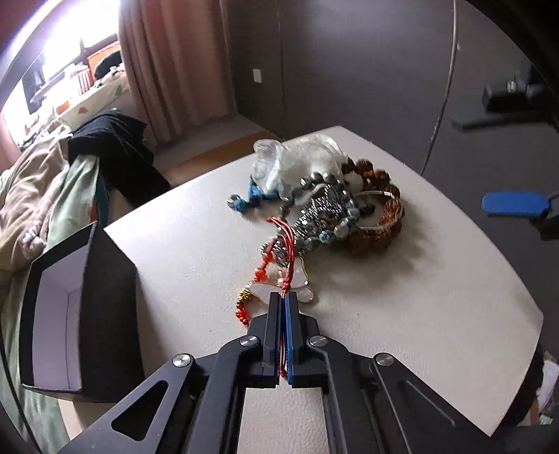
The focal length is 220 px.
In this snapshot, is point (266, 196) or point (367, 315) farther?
point (266, 196)

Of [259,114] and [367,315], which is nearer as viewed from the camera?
[367,315]

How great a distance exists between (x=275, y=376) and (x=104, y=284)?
0.119 metres

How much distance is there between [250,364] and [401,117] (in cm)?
65.3

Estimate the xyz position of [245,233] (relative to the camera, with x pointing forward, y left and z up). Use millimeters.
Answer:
(169, 28, 7)

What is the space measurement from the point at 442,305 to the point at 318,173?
0.453 feet

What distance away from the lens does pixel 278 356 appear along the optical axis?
75 mm

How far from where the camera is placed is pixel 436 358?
9.8cm

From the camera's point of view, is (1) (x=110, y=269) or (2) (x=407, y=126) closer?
(1) (x=110, y=269)

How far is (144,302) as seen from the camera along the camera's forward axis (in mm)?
137

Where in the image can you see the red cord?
(289, 260)

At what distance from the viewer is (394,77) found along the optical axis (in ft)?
1.287

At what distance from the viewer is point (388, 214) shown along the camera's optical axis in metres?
0.148

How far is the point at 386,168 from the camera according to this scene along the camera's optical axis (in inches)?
8.00

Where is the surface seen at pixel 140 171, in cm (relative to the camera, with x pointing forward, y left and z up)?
(68.7, 56.0, 28.5)

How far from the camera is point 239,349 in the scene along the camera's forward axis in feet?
0.236

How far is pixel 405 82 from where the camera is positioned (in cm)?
37.5

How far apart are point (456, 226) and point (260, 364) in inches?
7.89
